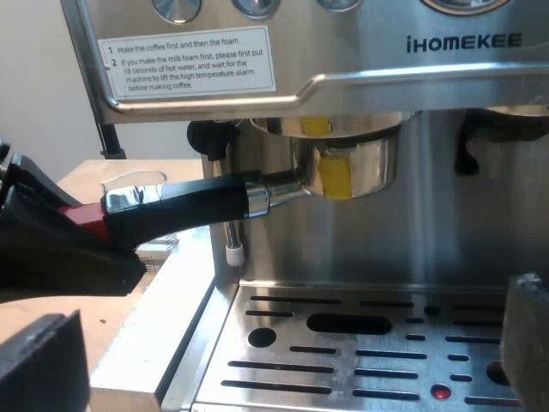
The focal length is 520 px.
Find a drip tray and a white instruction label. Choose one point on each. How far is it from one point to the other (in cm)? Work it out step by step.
Drip tray: at (304, 349), depth ≈ 33.6 cm
White instruction label: at (216, 62), depth ≈ 20.8 cm
Gap across the image ≈ 15.2 cm
Depth gap = 33.6 - 20.8 = 12.8 cm
Distance = √(gap across the image² + depth gap²) = √(15.2² + 12.8²) = 19.9 cm
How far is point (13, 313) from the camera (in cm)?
49.8
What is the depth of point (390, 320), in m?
0.35
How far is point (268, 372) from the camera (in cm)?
32.2
